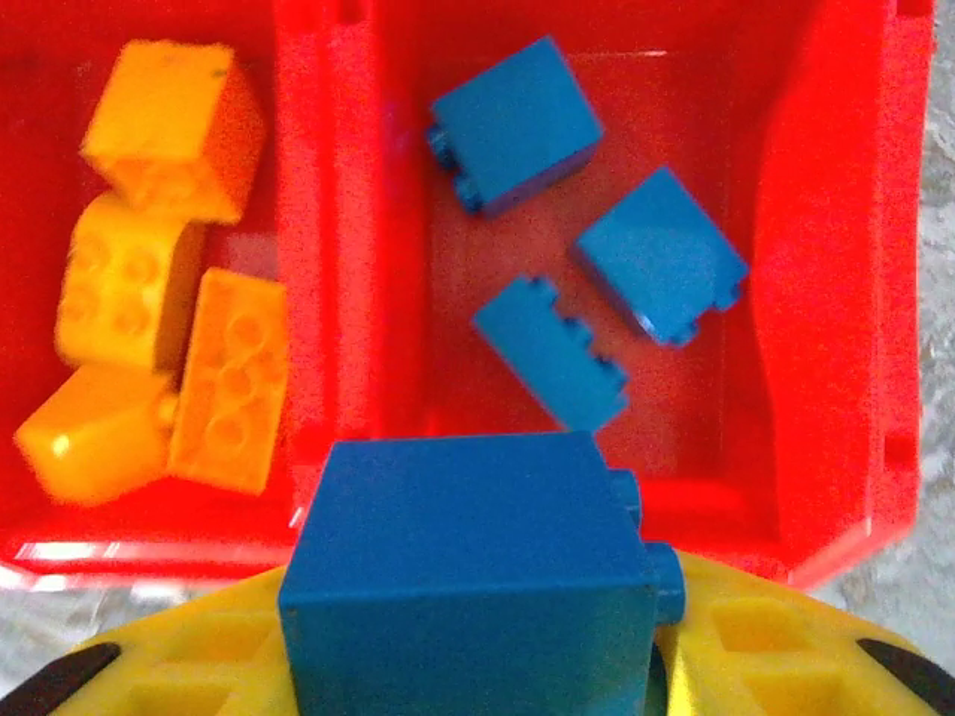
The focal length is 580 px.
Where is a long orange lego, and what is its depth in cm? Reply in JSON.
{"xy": [236, 364], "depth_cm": 17.8}
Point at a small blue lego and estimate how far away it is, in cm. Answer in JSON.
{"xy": [667, 267], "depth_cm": 16.0}
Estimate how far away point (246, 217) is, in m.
0.20
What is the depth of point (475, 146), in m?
0.16
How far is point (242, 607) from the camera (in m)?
0.07
